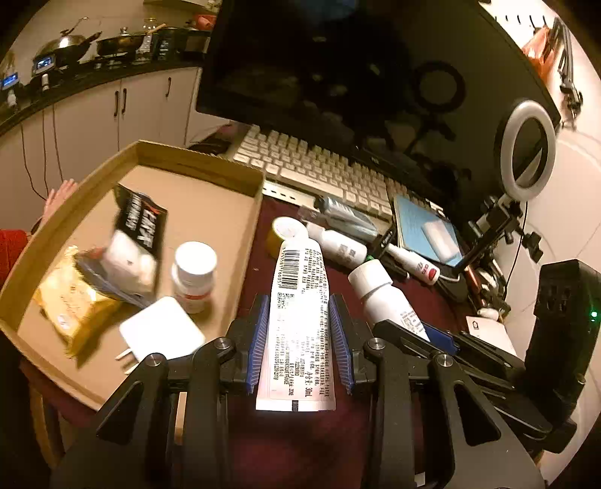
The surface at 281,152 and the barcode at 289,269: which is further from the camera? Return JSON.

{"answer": "surface at 281,152"}

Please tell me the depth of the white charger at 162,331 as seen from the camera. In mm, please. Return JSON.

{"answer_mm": 129}

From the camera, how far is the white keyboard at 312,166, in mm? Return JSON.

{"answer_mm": 379}

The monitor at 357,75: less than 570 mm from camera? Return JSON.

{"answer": true}

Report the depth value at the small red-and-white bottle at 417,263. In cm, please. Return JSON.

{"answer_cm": 31.3}

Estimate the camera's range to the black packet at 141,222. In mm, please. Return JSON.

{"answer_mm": 159}

